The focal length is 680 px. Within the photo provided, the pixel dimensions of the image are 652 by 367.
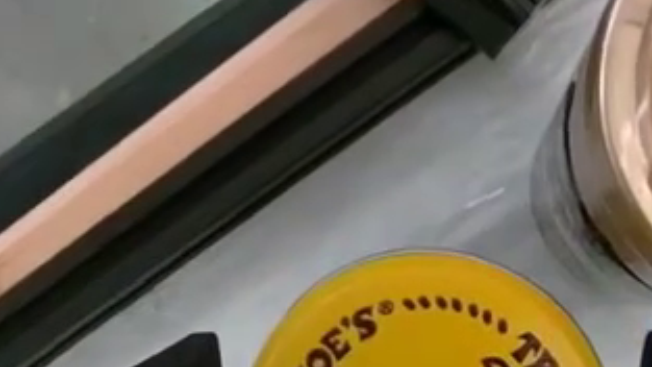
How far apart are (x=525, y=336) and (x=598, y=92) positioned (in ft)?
0.10

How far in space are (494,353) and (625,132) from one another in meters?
0.03

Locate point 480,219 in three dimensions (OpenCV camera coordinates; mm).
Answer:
(45, 11, 196)

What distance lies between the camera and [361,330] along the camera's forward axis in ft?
0.27

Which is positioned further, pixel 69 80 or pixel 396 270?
pixel 69 80

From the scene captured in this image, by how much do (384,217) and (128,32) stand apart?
1.01 metres

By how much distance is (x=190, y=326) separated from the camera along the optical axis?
8.37 inches

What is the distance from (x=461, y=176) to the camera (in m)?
0.20

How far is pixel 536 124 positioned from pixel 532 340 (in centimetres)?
12.6

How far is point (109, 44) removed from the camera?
1134 mm

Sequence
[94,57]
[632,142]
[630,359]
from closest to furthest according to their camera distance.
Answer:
[632,142]
[630,359]
[94,57]

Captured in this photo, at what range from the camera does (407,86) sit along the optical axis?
0.20m

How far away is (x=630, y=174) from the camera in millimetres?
77

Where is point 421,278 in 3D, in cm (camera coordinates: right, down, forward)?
(1.2, 1.2, 8.3)

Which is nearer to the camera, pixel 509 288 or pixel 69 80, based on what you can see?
pixel 509 288

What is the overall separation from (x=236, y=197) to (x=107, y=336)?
6.4 centimetres

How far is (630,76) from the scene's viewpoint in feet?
0.26

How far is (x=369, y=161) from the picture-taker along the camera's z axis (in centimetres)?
20.7

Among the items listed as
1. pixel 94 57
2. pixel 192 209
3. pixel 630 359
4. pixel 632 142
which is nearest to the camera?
pixel 632 142

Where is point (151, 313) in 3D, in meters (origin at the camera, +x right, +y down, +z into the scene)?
(-0.055, 0.041, 0.216)

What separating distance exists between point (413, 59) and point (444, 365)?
0.422 ft

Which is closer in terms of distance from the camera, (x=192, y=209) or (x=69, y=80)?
(x=192, y=209)

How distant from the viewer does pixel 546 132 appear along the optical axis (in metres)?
0.18
